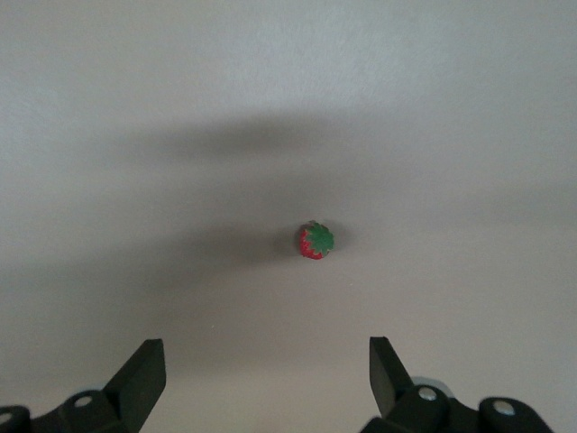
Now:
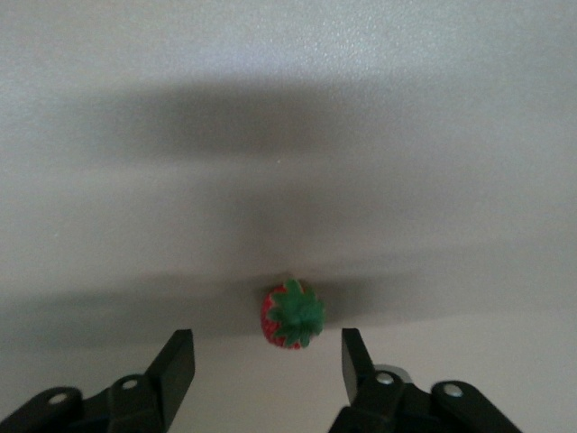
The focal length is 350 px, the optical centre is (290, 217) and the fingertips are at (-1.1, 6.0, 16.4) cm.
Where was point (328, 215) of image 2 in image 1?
[335, 186]
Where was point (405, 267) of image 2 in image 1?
[385, 215]
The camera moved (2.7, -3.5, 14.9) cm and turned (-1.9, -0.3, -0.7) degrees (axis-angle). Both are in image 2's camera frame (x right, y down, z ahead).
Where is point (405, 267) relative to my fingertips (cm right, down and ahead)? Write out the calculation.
Same point in image 1: (385, 215)
Lens distortion: small
With the camera's turn undone = (385, 215) rotated by (1.9, 0.3, 0.7) degrees = (387, 205)
Shift in y = 205 - 267 = -62 px
Pixels from centre = 205 - 217 = -12 px
Depth = (focal length × move down - pixels from centre × move ahead) / shift = (350 × (-3.5) - (-12) × 14.9) / (-62) = (-1225 - (-178.8)) / (-62) = -1046.2 / (-62) = 16.9 cm
Right of the camera = (x - centre x) × depth / focal length = (405 - 290) × 16.9 / 350 = 5.6 cm
Down from the camera = (y - centre y) × depth / focal length = (267 - 217) × 16.9 / 350 = 2.4 cm
From the fingertips = (right, down, depth) - fingertips = (5.6, 2.4, 16.9) - (-1.1, 6.0, 16.4) = (6.7, -3.6, 0.5) cm
Between the fingers? no
